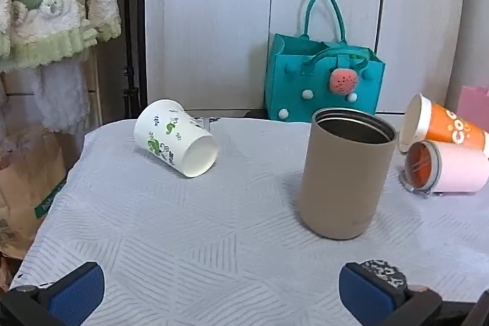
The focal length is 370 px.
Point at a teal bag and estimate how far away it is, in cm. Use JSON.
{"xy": [302, 65], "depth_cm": 83.8}
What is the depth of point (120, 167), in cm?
41.9
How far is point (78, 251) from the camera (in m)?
0.296
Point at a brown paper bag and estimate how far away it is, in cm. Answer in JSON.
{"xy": [12, 203], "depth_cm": 89.4}
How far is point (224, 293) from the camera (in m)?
0.269
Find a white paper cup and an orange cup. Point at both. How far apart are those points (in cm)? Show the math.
White paper cup: pixel (165, 130), depth ≈ 39.6 cm
Orange cup: pixel (428, 121), depth ≈ 44.4 cm
Difference across the image ≈ 34.8 cm
Depth difference = 44.4 - 39.6 = 4.8 cm
Distance = √(difference across the image² + depth difference²) = √(34.8² + 4.8²) = 35.1 cm
